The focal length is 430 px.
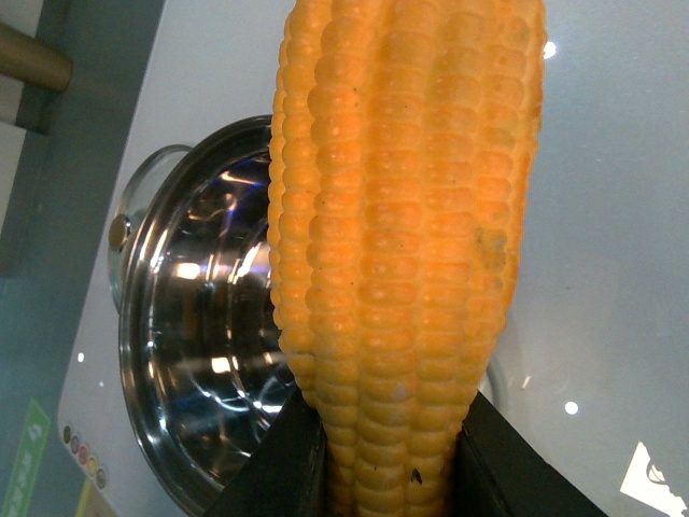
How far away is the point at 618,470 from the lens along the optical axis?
25.3 cm

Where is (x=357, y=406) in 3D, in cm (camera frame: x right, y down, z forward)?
(0.2, 2.3, 7.0)

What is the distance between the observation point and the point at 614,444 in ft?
0.839

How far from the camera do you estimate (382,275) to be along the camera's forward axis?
0.065m

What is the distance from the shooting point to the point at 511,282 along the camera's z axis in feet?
0.229

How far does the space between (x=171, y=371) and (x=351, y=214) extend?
0.905ft

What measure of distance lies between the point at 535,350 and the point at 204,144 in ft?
0.839

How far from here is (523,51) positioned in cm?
6.7

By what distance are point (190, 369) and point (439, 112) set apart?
0.970ft

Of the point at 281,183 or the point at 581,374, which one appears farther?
the point at 581,374

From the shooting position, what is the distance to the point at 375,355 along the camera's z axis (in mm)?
67

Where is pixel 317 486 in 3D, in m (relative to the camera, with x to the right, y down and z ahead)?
(-0.004, 0.034, 0.066)

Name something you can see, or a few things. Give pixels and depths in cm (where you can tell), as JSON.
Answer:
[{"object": "glass lid", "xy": [134, 199]}, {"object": "pot", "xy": [184, 323], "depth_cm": 31.7}, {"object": "corn", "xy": [404, 236], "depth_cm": 6.4}]

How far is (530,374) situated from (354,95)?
0.267m

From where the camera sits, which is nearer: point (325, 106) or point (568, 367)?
point (325, 106)

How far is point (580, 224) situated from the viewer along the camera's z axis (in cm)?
27.4

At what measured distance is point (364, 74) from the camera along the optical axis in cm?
6.7

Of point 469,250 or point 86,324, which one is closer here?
point 469,250
